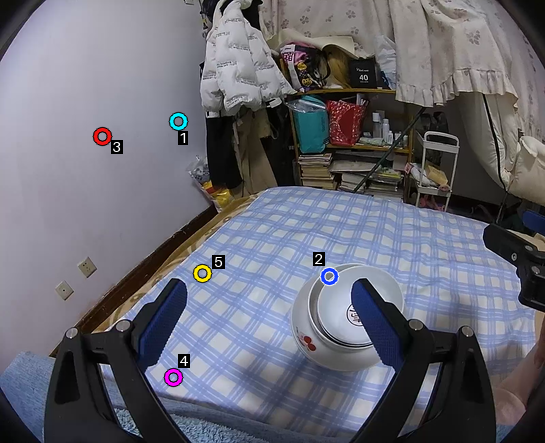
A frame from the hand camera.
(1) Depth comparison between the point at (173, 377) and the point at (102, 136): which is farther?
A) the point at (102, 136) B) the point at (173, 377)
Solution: A)
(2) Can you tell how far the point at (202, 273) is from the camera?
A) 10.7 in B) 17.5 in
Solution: B)
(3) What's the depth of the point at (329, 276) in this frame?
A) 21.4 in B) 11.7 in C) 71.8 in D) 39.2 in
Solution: B)
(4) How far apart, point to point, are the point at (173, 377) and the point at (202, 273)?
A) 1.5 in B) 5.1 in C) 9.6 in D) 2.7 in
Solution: C)
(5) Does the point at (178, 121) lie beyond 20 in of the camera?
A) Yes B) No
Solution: A)
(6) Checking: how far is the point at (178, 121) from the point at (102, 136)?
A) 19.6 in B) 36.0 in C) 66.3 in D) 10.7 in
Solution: A)
